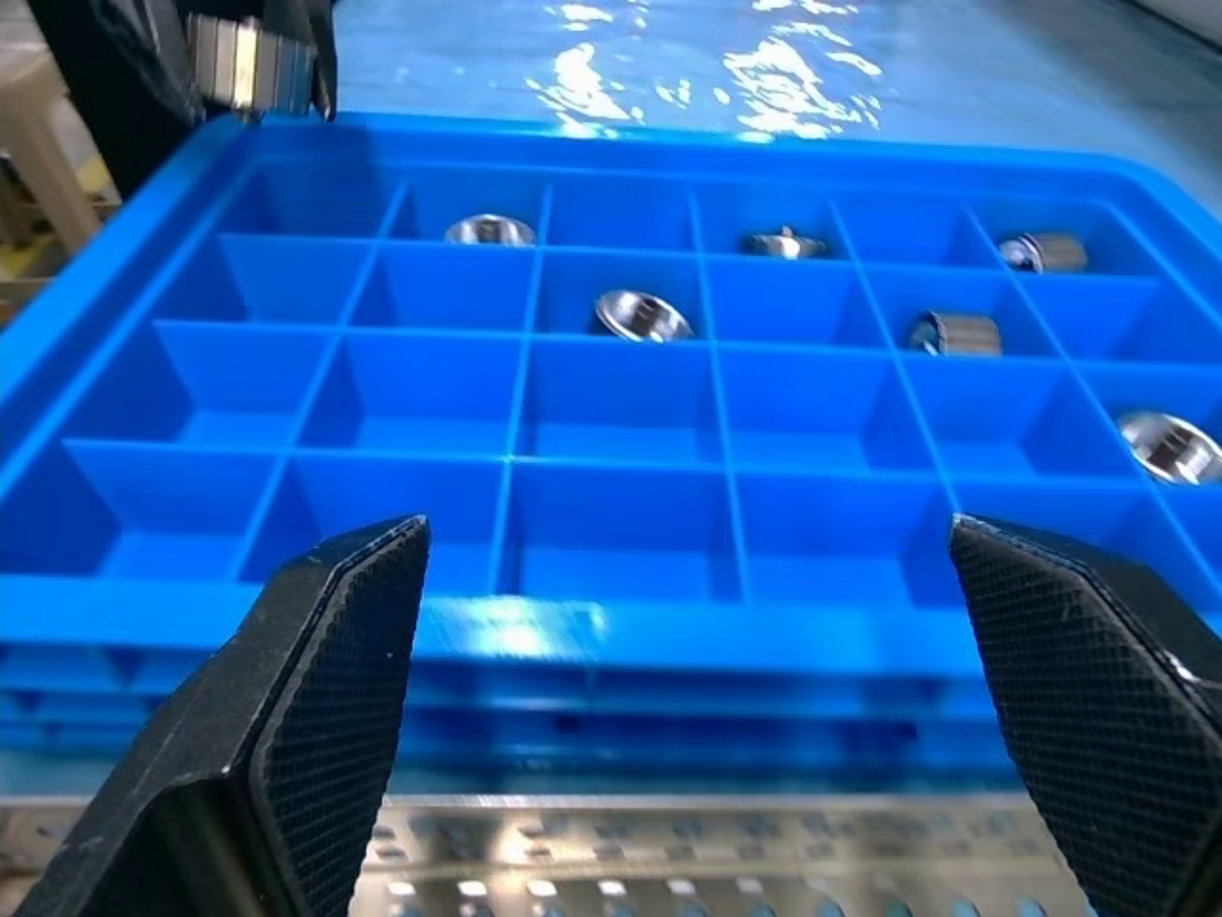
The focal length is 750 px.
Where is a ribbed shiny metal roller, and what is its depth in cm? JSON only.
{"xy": [256, 71], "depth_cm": 21.3}
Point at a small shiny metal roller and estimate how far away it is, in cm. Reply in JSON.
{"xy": [638, 316], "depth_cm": 24.6}
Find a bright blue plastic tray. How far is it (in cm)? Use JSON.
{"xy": [690, 572], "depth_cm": 20.3}
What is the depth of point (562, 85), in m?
0.476
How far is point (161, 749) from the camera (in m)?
0.058
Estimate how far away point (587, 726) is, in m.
0.155
